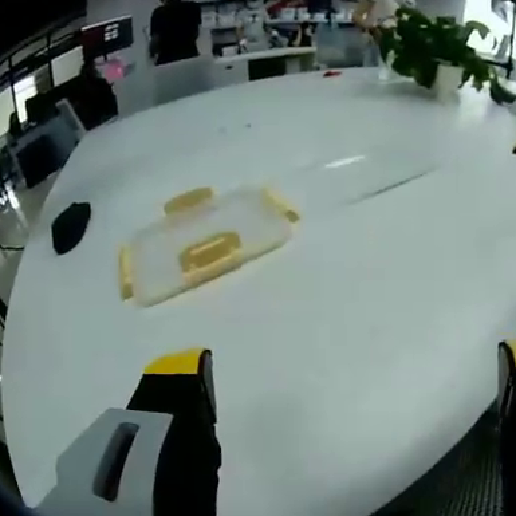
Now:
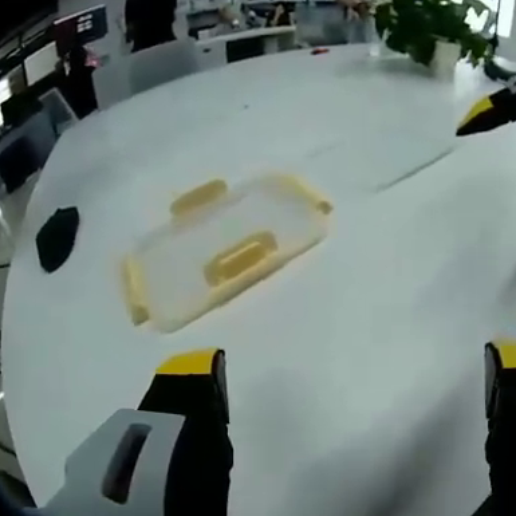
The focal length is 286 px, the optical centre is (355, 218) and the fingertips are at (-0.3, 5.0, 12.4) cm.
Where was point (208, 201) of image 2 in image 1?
[195, 205]
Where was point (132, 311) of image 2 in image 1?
[121, 289]
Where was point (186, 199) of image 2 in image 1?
[177, 201]
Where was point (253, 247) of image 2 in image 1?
[219, 243]
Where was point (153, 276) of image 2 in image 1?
[140, 261]
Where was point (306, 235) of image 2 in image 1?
[270, 238]
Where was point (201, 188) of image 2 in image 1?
[190, 193]
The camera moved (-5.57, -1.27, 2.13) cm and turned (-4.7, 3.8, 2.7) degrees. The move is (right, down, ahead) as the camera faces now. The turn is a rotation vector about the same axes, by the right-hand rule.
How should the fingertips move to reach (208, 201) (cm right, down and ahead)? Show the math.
Match in image 1: (195, 205)
Lens distortion: too large to triangulate
Estimated depth: about 25.4 cm
Right of the camera: about -14.5 cm
Down from the camera: about -1.7 cm
From the fingertips = (right, down, depth) - fingertips = (-14.5, -1.7, 25.4) - (-0.3, 5.0, 12.4) = (-14.2, -6.7, 13.0) cm
Between the fingers? no
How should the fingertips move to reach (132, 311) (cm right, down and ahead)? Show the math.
Match in image 1: (121, 289)
Lens distortion: too large to triangulate
Estimated depth: about 17.1 cm
Right of the camera: about -18.4 cm
Down from the camera: about 7.6 cm
From the fingertips = (right, down, depth) - fingertips = (-18.4, 7.6, 17.1) - (-0.3, 5.0, 12.4) = (-18.1, 2.6, 4.7) cm
Between the fingers? no
